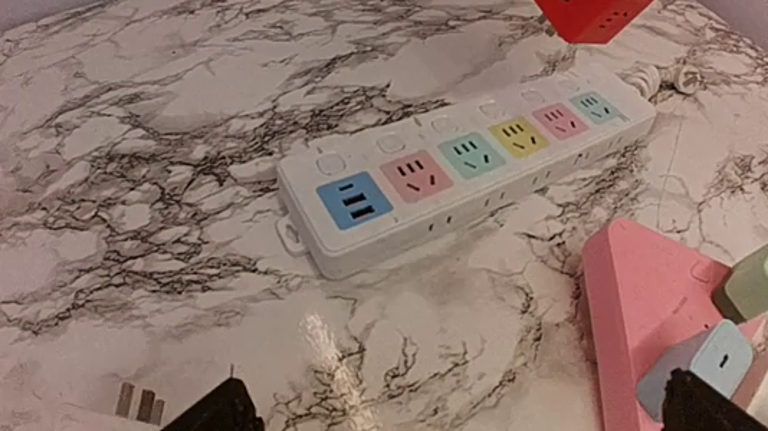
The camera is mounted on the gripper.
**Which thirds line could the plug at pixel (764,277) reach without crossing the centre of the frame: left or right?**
Right

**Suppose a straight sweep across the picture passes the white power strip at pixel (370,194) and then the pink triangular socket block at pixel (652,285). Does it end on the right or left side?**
Right

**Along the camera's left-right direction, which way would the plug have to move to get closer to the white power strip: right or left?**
Left

